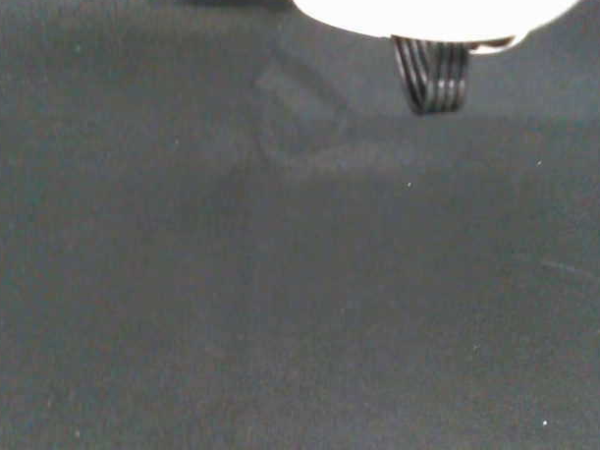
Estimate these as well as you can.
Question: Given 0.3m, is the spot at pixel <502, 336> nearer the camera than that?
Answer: Yes

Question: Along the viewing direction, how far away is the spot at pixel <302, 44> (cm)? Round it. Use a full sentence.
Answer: The estimated depth of the spot at pixel <302, 44> from the camera is 26cm.

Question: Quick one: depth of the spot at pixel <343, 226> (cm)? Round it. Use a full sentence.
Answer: From the viewpoint of this photo, the spot at pixel <343, 226> is 25cm away.

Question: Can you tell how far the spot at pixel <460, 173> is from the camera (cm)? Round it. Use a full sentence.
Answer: The spot at pixel <460, 173> lies at roughly 25cm from the camera.

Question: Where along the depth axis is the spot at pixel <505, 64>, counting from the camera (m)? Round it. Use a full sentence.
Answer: In this image, the depth of the spot at pixel <505, 64> is roughly 0.26m.

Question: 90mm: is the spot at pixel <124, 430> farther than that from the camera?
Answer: Yes

